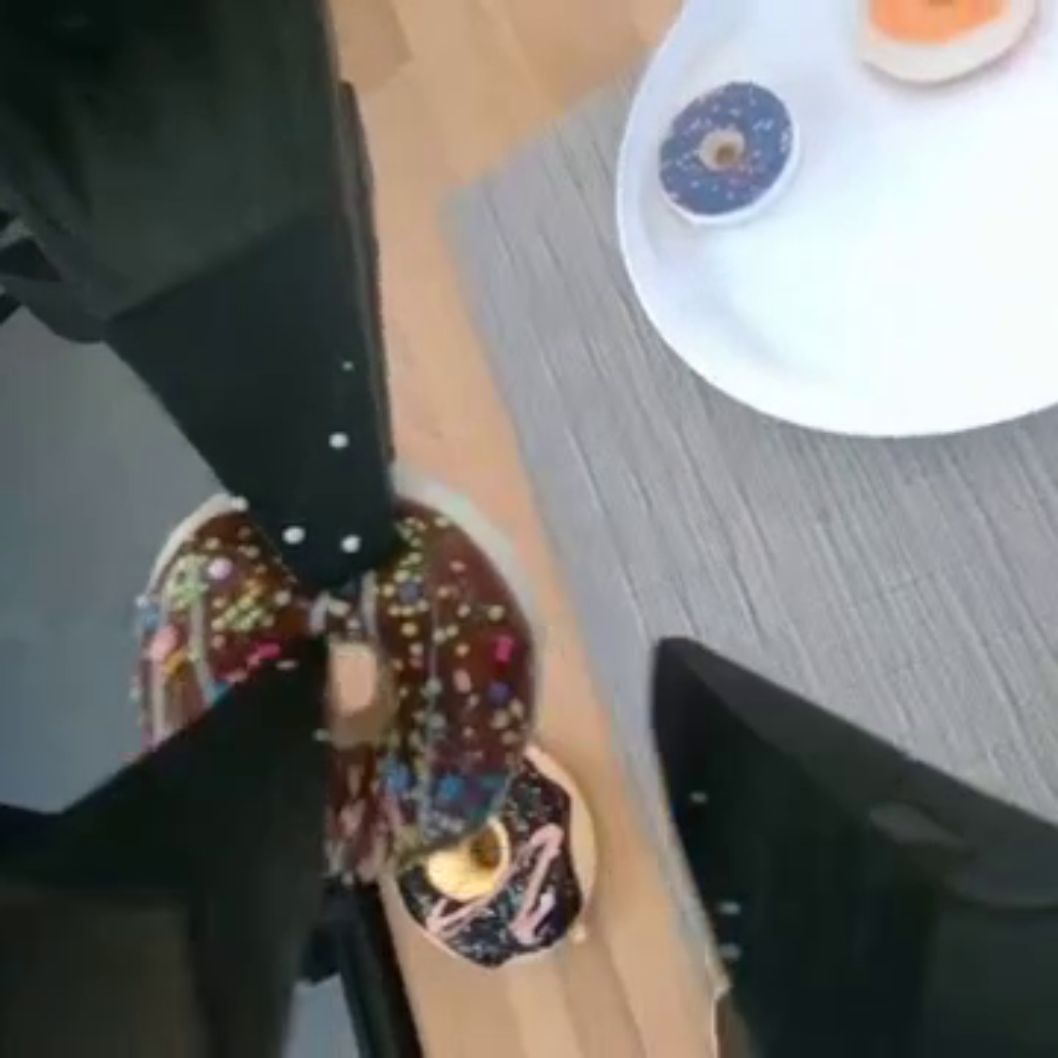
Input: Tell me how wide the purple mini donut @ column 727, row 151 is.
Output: About 4.7 cm
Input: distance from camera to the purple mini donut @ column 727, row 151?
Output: About 33.2 cm
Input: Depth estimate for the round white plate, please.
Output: About 29.2 cm
